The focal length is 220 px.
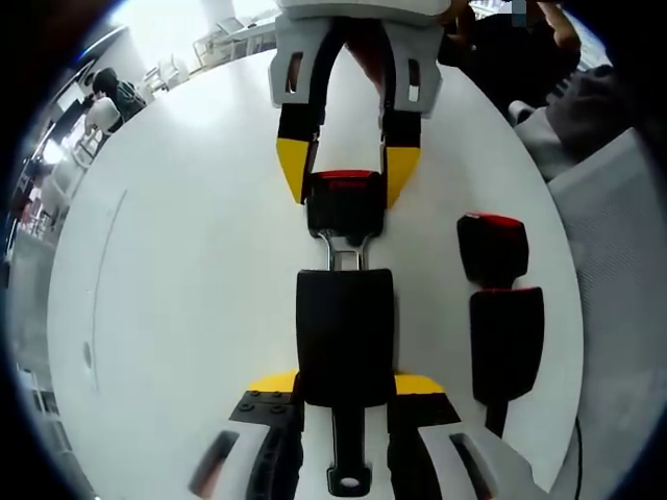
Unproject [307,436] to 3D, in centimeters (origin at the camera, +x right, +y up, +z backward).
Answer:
(-2.3, -10.8, -10.6)

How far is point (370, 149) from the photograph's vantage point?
16.7cm

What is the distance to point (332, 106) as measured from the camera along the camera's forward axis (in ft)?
0.618

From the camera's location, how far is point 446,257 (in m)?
0.138

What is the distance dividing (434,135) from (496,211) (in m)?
0.093

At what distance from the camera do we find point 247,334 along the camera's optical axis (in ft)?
0.413

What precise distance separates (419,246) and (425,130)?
12.7 cm

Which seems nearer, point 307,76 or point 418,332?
point 307,76

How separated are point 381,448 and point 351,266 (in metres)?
0.122

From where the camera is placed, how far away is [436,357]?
120 mm

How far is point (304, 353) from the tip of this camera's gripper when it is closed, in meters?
0.036

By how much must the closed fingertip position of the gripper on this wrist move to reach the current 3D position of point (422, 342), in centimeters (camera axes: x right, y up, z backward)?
(4.5, 1.1, -0.8)

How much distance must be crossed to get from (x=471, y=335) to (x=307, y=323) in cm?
10.4

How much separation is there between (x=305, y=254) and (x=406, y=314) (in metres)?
0.074

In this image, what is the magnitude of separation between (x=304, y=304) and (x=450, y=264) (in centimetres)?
10.0

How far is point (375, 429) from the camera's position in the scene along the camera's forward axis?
0.107 m

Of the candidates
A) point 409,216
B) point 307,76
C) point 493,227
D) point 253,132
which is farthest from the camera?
point 253,132

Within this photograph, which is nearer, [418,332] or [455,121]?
[418,332]

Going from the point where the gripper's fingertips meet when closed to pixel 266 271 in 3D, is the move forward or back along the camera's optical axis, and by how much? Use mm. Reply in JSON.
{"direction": "forward", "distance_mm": 22}

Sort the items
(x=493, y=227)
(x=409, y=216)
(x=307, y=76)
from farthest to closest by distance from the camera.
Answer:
(x=409, y=216)
(x=493, y=227)
(x=307, y=76)

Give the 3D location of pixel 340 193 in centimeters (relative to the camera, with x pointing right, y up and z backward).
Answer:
(-0.2, 4.4, -13.3)

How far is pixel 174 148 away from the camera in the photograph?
0.185m

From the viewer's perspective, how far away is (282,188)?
157mm

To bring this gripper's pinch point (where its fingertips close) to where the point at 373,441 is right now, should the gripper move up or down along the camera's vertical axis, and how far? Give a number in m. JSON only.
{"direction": "down", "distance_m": 0.052}

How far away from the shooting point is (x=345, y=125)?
6.98 inches

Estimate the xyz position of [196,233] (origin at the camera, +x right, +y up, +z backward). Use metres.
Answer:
(-0.118, 0.025, -0.148)
